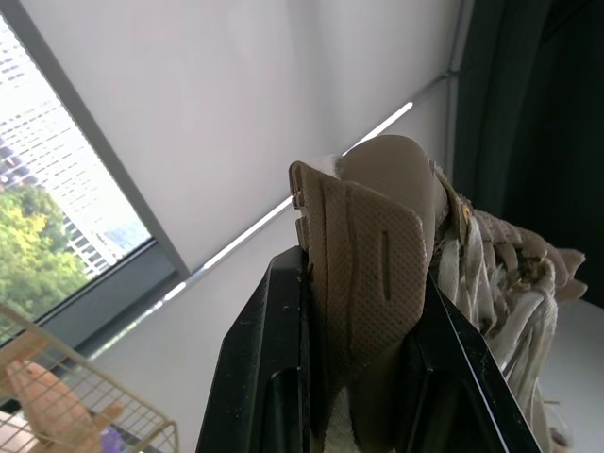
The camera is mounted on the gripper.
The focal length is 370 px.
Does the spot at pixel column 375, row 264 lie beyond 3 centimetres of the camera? Yes
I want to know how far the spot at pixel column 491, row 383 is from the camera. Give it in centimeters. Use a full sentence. The estimated depth of the spot at pixel column 491, row 383 from the camera is 5.8 centimetres.
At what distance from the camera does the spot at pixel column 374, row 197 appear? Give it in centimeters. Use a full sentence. The depth of the spot at pixel column 374, row 197 is 6.2 centimetres.
